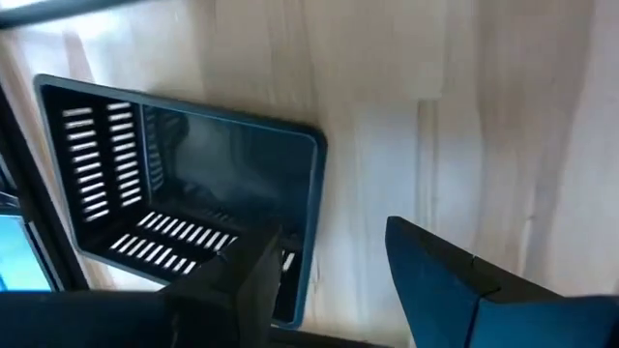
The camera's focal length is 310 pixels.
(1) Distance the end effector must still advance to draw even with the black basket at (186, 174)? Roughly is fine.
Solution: 0.11 m more.
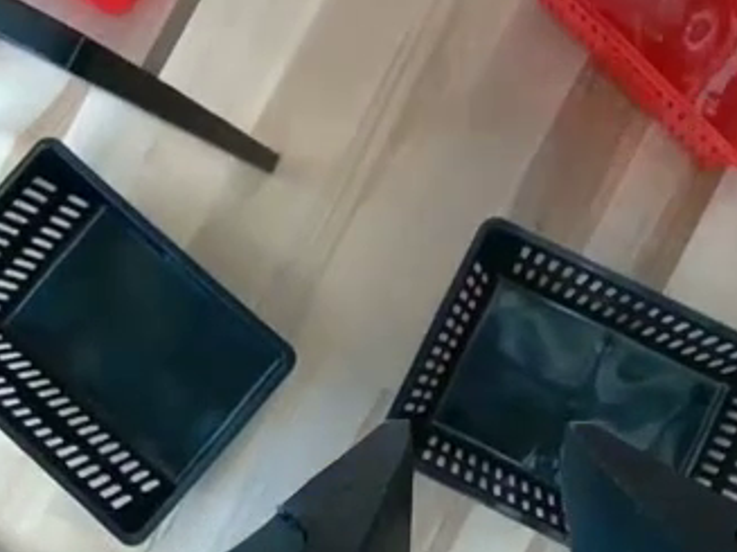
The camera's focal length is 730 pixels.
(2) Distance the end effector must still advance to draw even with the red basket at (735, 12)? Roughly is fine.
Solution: 0.31 m more.
